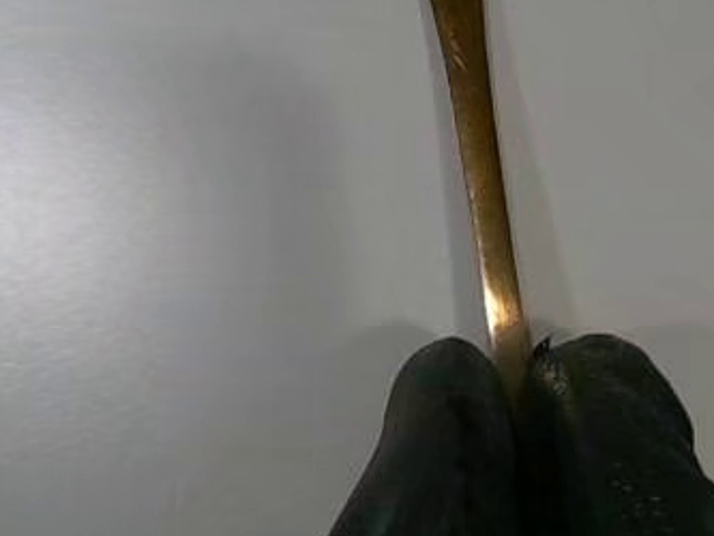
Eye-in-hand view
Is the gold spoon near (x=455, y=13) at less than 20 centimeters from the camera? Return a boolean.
True
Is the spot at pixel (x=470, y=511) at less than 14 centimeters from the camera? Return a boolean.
True
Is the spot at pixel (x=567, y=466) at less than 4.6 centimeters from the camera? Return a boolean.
False
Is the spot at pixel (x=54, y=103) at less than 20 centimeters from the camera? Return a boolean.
True
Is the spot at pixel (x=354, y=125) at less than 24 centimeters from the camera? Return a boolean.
True
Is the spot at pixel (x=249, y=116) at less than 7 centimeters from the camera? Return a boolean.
False
